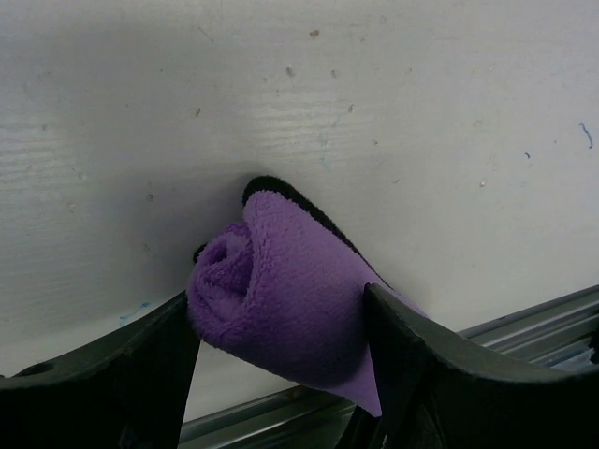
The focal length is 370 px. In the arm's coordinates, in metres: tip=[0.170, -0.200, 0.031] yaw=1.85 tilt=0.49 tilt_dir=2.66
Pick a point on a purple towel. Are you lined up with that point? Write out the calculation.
Purple towel: at (277, 284)
Where the gripper would land: (285, 287)
Offset right in the image ~ -0.010 m
Offset up in the image ~ 0.022 m
Image right, in the arm's axes = (cos(yaw), sin(yaw)) = (cos(1.85), sin(1.85)) = (-0.276, 0.961)
Image up, in the arm's axes = (-sin(yaw), cos(yaw)) = (-0.961, -0.276)
Move = offset right * image right + offset up * image up = -0.010 * (-0.276, 0.961) + 0.022 * (-0.961, -0.276) = (-0.018, -0.016) m
New position = tip + move = (0.170, -0.200) + (-0.018, -0.016) = (0.152, -0.216) m
Length of the move = sqrt((-0.018)**2 + (-0.016)**2) = 0.024 m
Lined up (within 0.02 m)? 0.024 >= 0.02, so no
